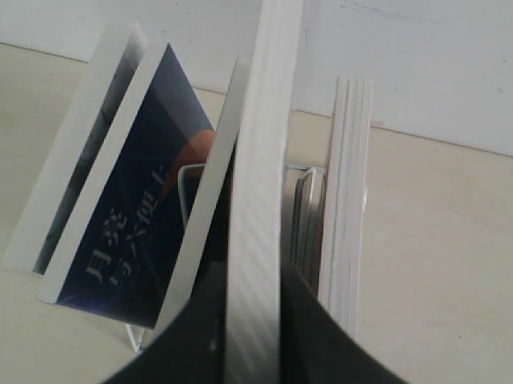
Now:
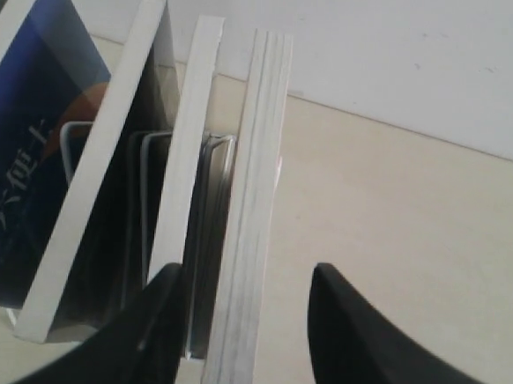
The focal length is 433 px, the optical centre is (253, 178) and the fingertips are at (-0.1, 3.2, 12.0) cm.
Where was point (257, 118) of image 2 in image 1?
[344, 154]
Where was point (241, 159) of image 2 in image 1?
[331, 192]
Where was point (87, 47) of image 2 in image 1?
[192, 102]
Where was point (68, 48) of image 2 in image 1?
[178, 105]
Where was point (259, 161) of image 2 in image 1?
[347, 193]
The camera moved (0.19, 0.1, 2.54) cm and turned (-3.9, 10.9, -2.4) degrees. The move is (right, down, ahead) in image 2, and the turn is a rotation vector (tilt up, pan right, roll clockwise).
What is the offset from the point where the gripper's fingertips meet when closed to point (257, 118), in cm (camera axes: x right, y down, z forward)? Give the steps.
In image 1: (344, 154)
Lens distortion: small
Corrected for the turn = (344, 154) rotated by (3.9, -10.9, 2.4) degrees = (262, 127)
Parallax in y = 127 − 118 = 9 px, too small to triangulate
Estimated depth ≈ 17.1 cm
Right of the camera = (x − centre x) × depth ÷ focal length = (257 − 253) × 17.1 ÷ 433 = 0.2 cm
Down from the camera = (y − centre y) × depth ÷ focal length = (118 − 178) × 17.1 ÷ 433 = -2.4 cm
From the fingertips = (right, down, depth) − fingertips = (0.2, -2.4, 17.1) − (-0.1, 3.2, 12.0) = (0.3, -5.6, 5.1) cm
If I closed now, would that point be between the fingertips? no
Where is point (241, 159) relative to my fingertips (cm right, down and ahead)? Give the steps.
In image 1: (331, 192)
Lens distortion: small
Corrected for the turn = (331, 192) rotated by (3.9, -10.9, 2.4) degrees = (248, 164)
Parallax in x = 248 − 241 = 7 px, too small to triangulate
Estimated depth ≈ 16.5 cm
Right of the camera = (x − centre x) × depth ÷ focal length = (241 − 253) × 16.5 ÷ 433 = -0.5 cm
Down from the camera = (y − centre y) × depth ÷ focal length = (159 − 178) × 16.5 ÷ 433 = -0.7 cm
From the fingertips = (right, down, depth) − fingertips = (-0.5, -0.7, 16.5) − (-0.1, 3.2, 12.0) = (-0.4, -3.9, 4.5) cm
If I closed now, would that point be between the fingertips? no
